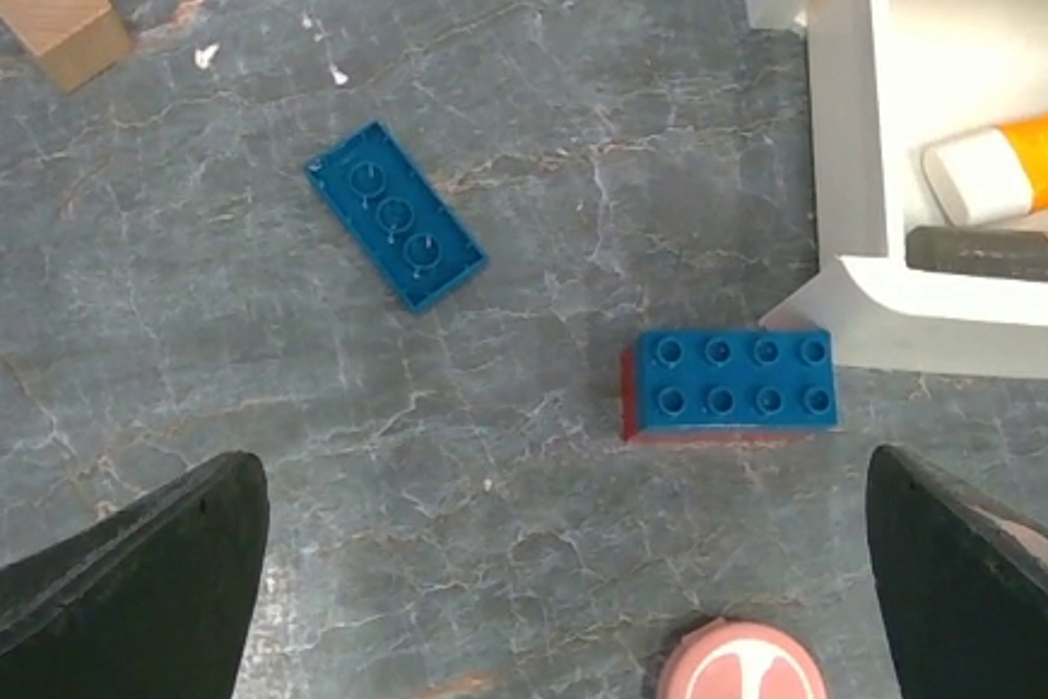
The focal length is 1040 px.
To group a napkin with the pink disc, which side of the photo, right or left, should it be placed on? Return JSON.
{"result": "right"}
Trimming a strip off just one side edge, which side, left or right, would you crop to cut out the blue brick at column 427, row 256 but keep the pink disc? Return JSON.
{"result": "left"}
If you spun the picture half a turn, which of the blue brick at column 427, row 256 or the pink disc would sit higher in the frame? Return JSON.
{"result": "the pink disc"}
